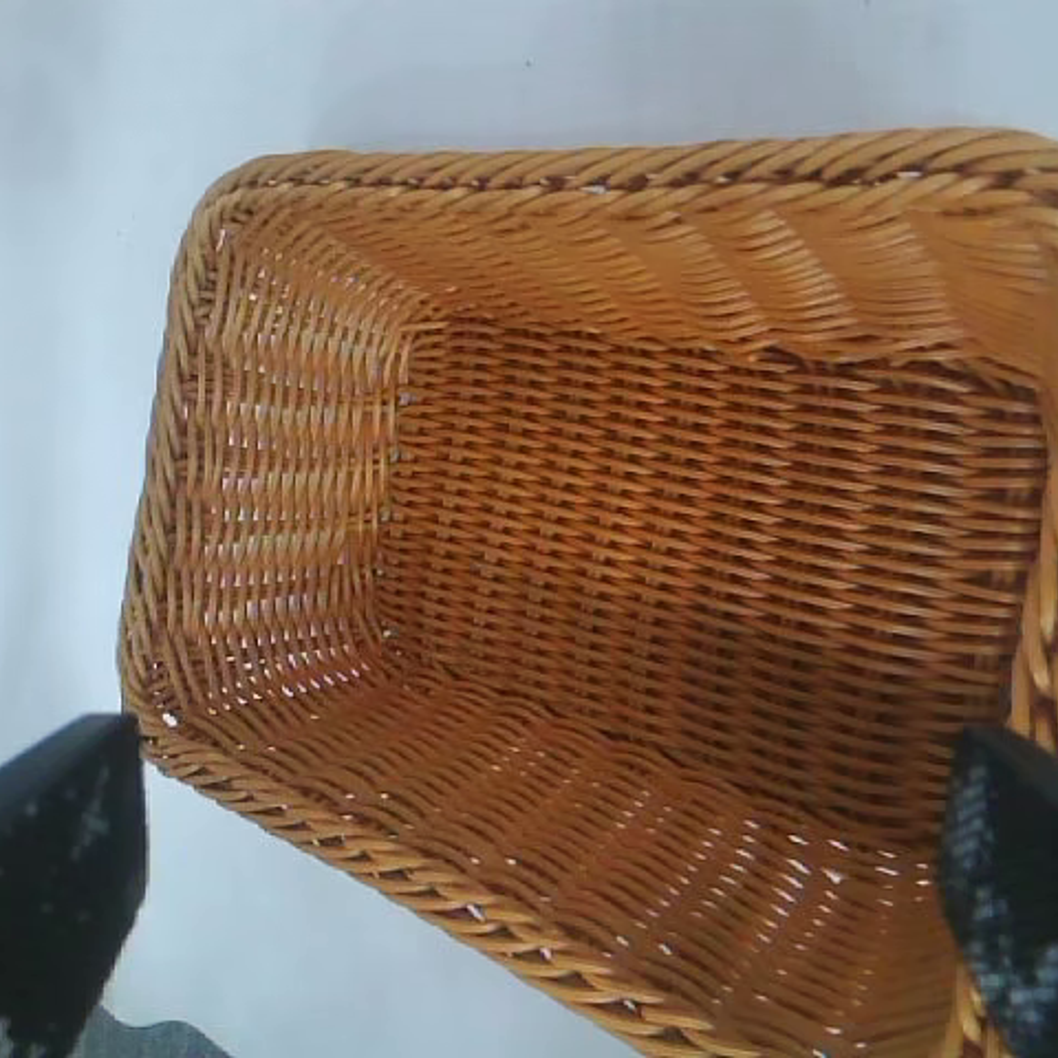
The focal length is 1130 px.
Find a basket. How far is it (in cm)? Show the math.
Location: (673, 166)
Edges: (569, 1007), (701, 144)
Size in pixels = √((701 - 569)² + (1007 - 144)²) = 873 px
Actual size ≈ 18.6 cm
Depth = focal length × actual size / size in pixels = 1130 × 18.6 / 873 = 24.1 cm
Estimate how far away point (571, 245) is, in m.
0.290
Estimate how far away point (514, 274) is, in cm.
33.0
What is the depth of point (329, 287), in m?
0.370
